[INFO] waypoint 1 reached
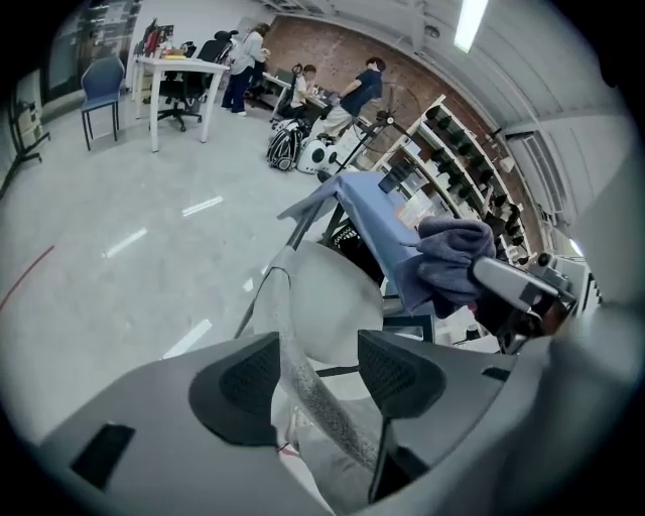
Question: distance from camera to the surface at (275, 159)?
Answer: 1.3 metres.

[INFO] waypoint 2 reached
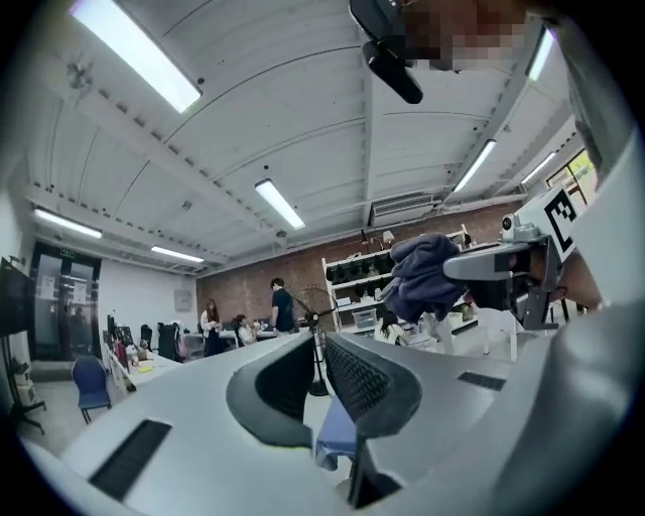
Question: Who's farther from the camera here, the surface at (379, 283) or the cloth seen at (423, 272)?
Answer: The surface at (379, 283).

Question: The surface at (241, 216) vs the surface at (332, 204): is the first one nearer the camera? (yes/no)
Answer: Yes.

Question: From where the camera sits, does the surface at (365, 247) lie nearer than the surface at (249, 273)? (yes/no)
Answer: Yes.

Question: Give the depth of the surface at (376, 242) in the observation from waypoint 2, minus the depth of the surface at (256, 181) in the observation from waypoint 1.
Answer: 1.8 metres.

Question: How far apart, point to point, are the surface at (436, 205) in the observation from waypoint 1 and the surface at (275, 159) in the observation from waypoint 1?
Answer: 2.4 metres.

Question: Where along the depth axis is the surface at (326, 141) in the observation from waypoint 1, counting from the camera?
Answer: 1.6 metres.

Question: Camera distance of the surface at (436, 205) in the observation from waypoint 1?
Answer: 2.0 metres.

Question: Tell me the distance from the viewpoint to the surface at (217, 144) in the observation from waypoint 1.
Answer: 1.1 metres.

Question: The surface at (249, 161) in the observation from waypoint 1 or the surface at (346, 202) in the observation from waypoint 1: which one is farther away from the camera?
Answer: The surface at (249, 161) in the observation from waypoint 1.

